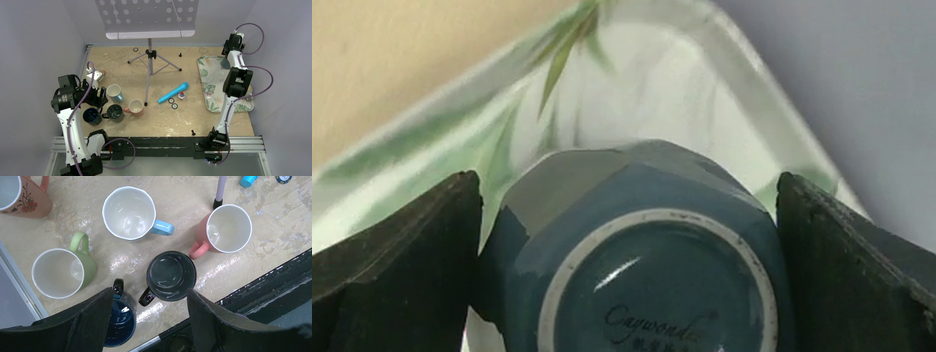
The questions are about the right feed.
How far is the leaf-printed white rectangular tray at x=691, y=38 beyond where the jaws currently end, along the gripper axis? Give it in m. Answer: 0.10 m
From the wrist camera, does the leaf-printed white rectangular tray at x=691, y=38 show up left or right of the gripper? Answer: Right
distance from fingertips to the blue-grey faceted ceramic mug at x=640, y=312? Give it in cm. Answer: 5 cm
